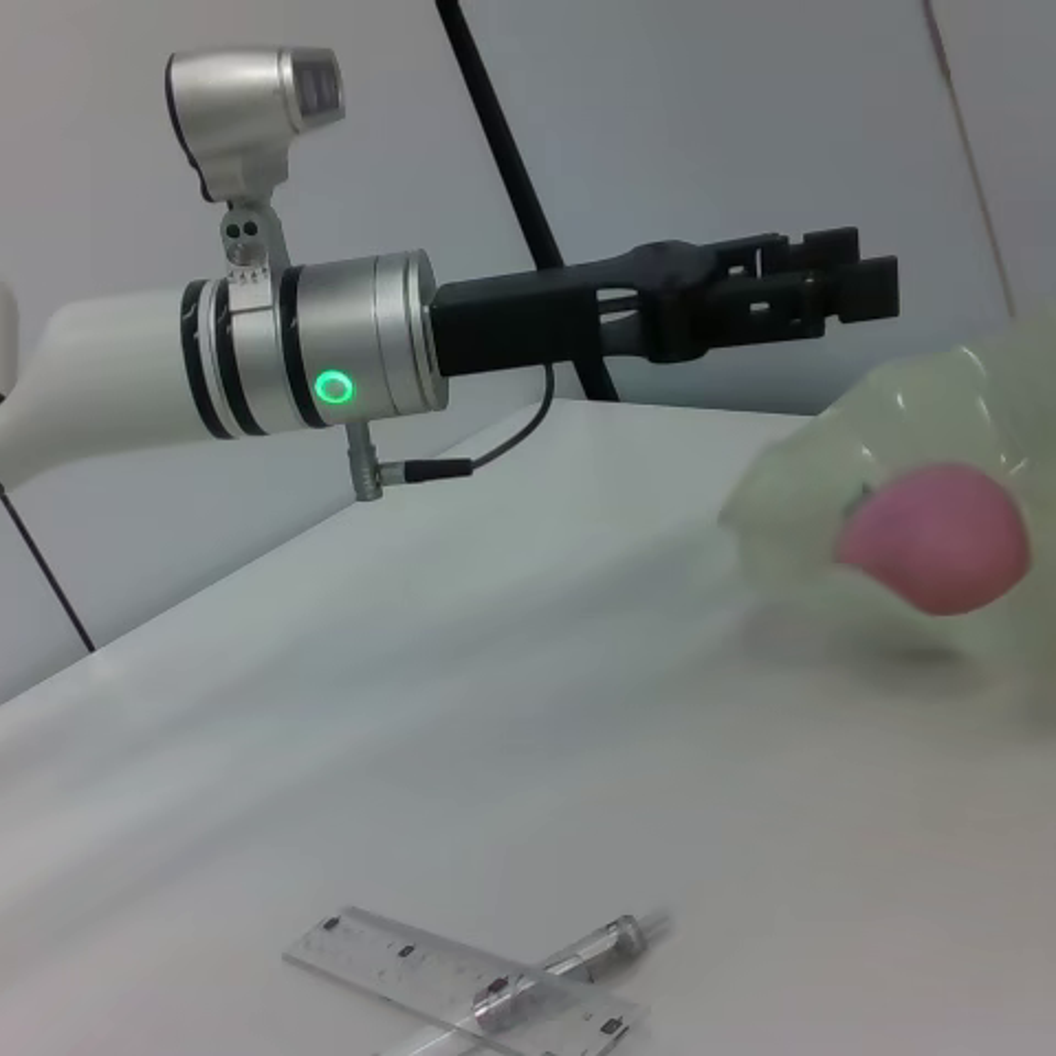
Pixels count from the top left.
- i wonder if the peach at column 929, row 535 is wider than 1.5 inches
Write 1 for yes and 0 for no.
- 1
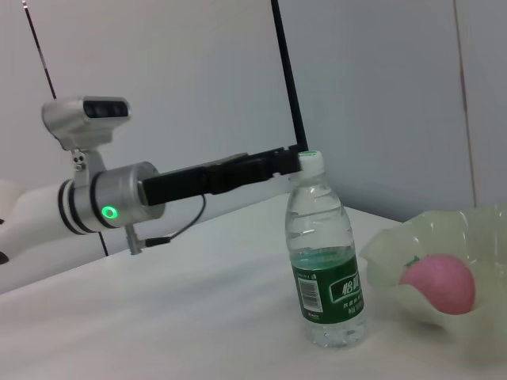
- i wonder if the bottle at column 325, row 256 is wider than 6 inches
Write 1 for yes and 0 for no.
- 0
